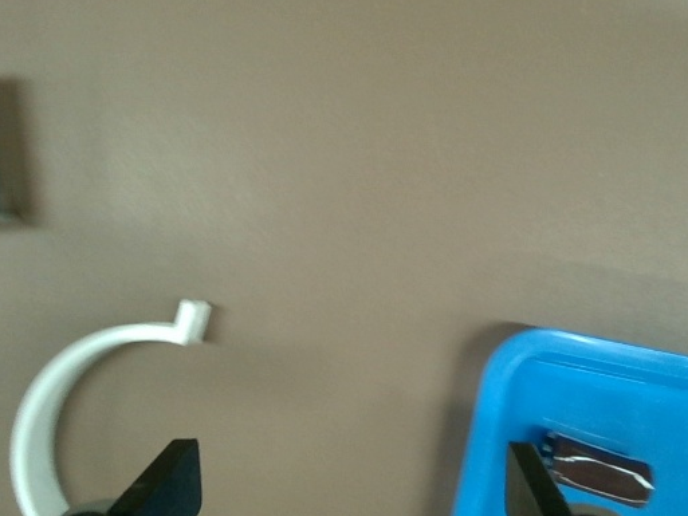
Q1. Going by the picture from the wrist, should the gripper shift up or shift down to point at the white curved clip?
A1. down

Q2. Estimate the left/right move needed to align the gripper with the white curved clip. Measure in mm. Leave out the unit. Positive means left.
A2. 202

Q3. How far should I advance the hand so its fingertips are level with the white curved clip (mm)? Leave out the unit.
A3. 147

